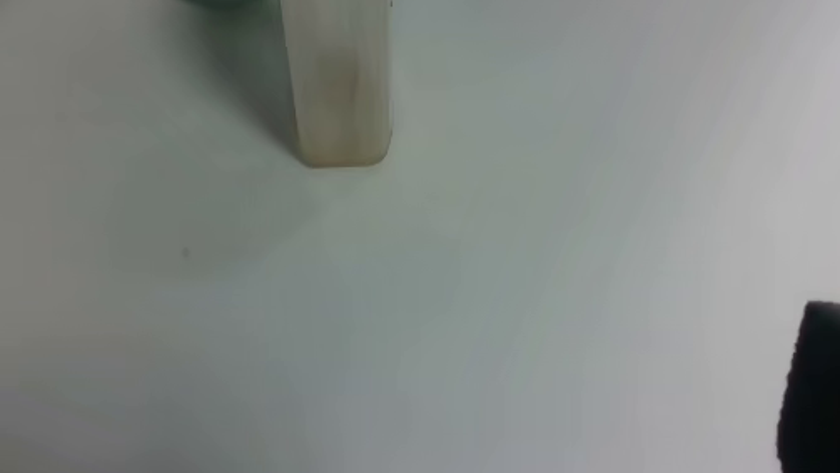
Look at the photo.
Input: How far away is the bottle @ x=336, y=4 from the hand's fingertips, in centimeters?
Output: About 23.4 centimeters.
